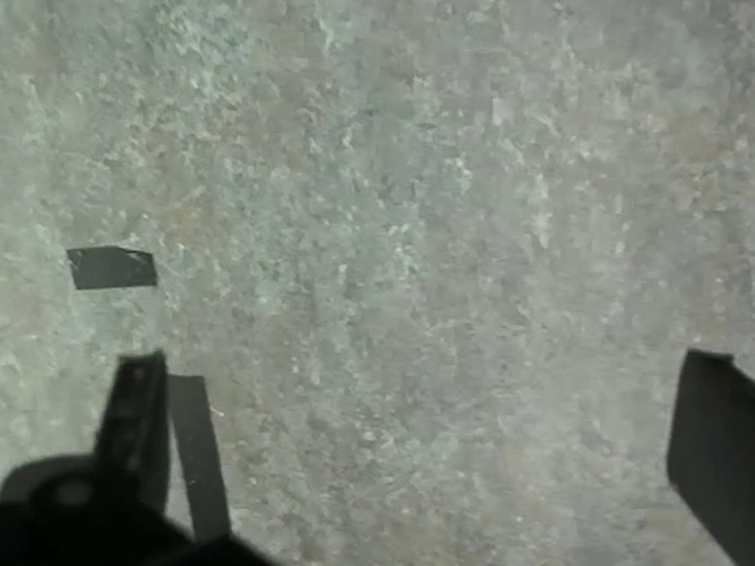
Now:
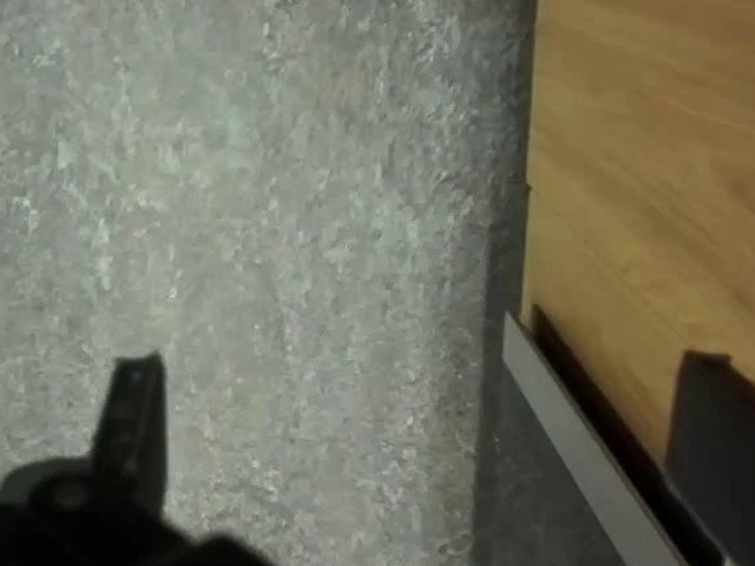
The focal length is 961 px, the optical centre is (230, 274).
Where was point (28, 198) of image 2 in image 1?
[461, 158]
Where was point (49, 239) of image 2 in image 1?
[483, 198]
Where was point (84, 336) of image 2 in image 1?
[520, 296]
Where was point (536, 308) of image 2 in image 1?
out of view
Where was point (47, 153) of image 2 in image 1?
[481, 111]
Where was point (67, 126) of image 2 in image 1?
[503, 81]
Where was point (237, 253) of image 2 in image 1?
[695, 202]
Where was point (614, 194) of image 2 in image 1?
out of view
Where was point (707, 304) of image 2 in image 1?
out of view
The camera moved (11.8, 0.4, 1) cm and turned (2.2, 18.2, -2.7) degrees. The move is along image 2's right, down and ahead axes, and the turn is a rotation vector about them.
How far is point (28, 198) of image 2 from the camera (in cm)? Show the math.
Match in image 1: (461, 158)
Lens distortion: small
Corrected for the turn = (461, 158) rotated by (-2.2, -18.2, 2.7) degrees = (155, 202)
Parallax in x = 155 - 28 = 127 px
Pixels from centre = 155 - 230 = -75 px
Depth = (focal length * move right - pixels from centre * move ahead) / parallax = (961 * 11.8 - (-75) * 1) / 127 = (11339.8 - (-75)) / 127 = 11414.8 / 127 = 89.9 cm
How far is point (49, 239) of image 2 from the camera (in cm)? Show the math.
Match in image 1: (483, 198)
Lens distortion: small
Corrected for the turn = (483, 198) rotated by (-2.2, -18.2, 2.7) degrees = (174, 242)
Parallax in x = 174 - 49 = 125 px
Pixels from centre = 174 - 230 = -56 px
Depth = (focal length * move right - pixels from centre * move ahead) / parallax = (961 * 11.8 - (-56) * 1) / 125 = (11339.8 - (-56)) / 125 = 11395.8 / 125 = 91.2 cm
